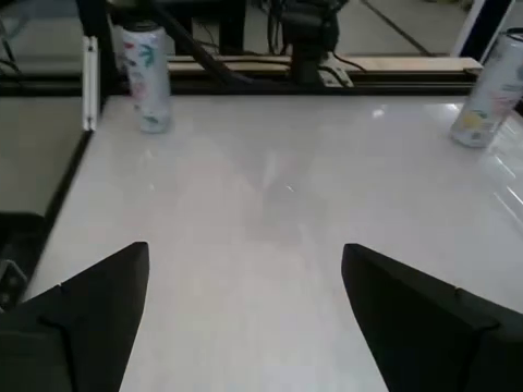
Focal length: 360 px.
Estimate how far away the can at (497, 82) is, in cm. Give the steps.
Real size ≈ 6.2 cm
Opposite edges: (481, 72), (519, 98)
Size in pixels = √((519 - 481)² + (98 - 72)²) = 46 px
Depth = focal length × real size / size in pixels = 360 × 6.2 / 46 = 48.5 cm
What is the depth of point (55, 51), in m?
2.514
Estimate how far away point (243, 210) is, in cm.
45.0
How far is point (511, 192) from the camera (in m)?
0.479
